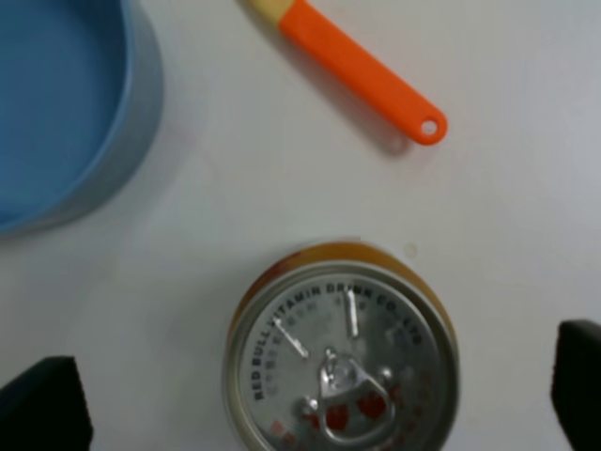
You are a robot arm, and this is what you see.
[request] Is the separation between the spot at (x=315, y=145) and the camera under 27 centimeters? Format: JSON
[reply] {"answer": true}
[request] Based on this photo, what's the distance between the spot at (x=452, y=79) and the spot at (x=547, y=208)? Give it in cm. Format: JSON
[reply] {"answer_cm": 5.5}
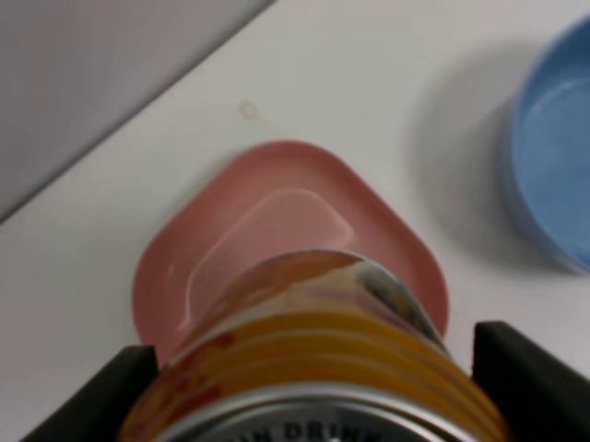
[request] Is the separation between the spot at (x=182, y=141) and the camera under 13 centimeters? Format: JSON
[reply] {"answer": false}
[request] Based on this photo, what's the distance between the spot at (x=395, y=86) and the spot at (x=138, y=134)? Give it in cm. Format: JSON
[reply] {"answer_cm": 13.5}
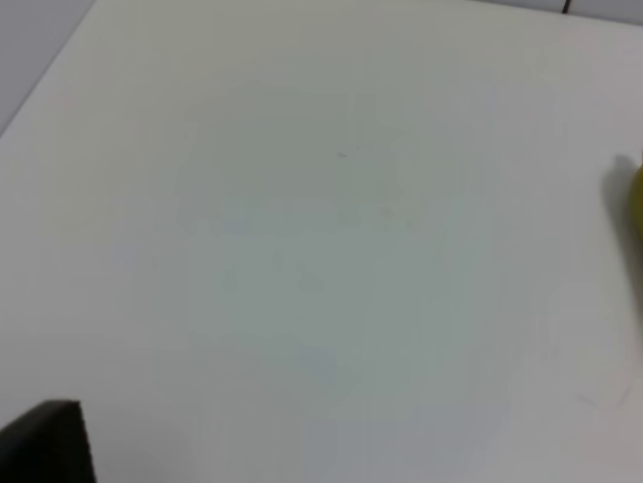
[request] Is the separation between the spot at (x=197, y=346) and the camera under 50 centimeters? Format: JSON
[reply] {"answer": true}
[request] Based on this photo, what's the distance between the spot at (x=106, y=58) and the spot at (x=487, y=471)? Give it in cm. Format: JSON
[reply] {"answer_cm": 38.5}
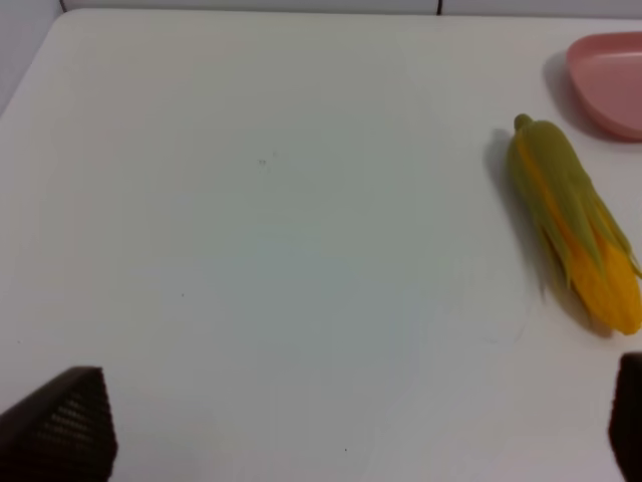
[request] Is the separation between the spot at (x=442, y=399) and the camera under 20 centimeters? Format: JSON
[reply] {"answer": false}
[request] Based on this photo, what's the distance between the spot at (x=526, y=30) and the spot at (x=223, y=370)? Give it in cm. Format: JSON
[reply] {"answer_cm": 45.4}
